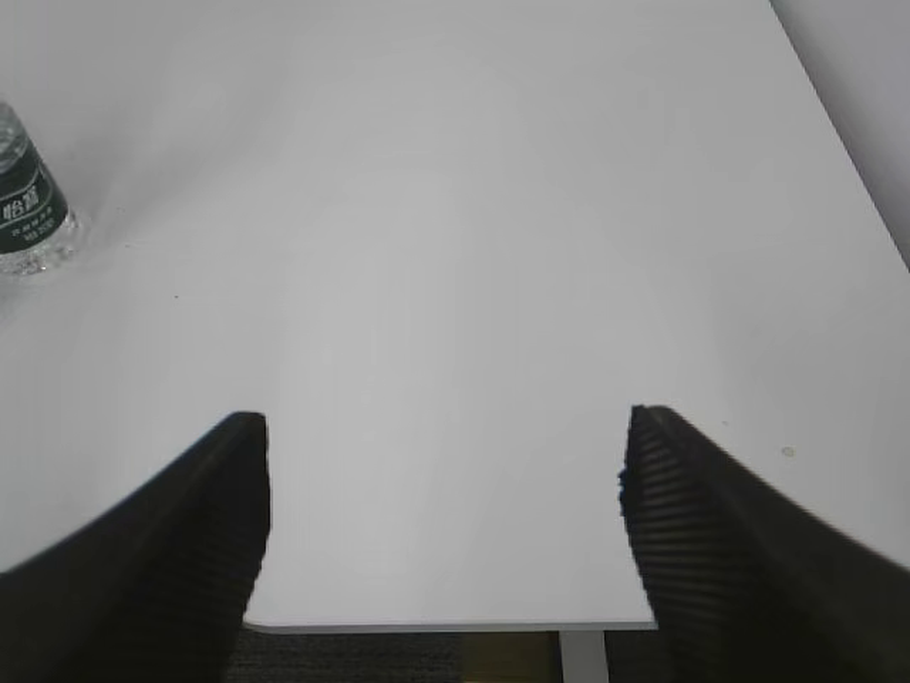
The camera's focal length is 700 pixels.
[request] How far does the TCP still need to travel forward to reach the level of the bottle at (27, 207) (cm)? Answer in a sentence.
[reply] The forward distance from the fingertips along the approach axis to the bottle at (27, 207) is 30.3 centimetres.
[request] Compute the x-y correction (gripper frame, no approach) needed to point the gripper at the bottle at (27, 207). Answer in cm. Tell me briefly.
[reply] Shift 23.9 centimetres to the left and 3.8 centimetres down.
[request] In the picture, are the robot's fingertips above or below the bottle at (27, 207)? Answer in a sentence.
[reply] The robot's fingertips appear below the bottle at (27, 207) in the picture.
